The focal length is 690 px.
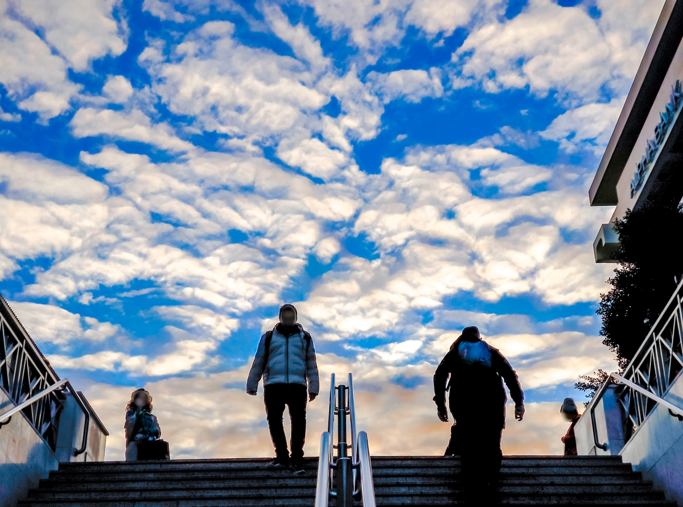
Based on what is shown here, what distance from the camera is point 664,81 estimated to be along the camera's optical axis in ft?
62.1

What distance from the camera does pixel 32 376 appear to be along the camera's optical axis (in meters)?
8.21

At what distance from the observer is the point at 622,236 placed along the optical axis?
47.1 feet

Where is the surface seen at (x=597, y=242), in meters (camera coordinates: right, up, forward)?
(9.12, 0.41, 24.69)

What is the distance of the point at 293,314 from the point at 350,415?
1.35m

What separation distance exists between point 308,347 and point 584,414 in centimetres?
435

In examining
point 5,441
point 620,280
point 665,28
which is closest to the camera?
point 5,441

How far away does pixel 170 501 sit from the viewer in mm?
6652

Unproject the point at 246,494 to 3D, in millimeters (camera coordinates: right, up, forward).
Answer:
(-927, -2362, 6781)

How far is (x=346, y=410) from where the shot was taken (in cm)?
835

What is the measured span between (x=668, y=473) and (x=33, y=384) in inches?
272

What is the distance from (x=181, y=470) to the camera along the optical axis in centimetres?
748

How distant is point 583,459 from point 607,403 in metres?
1.30

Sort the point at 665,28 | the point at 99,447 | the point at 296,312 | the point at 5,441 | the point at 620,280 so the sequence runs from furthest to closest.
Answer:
the point at 665,28, the point at 620,280, the point at 99,447, the point at 296,312, the point at 5,441

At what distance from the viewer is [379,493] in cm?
671

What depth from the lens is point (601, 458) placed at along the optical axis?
26.4 feet

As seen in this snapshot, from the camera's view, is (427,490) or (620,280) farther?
(620,280)

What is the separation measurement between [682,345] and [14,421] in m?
7.06

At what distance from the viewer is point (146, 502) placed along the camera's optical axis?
260 inches

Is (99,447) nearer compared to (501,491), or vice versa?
(501,491)

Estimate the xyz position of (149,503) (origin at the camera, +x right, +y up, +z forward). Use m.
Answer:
(-1.82, -2.38, 6.58)

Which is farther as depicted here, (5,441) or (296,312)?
(296,312)

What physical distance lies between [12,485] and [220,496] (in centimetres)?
203
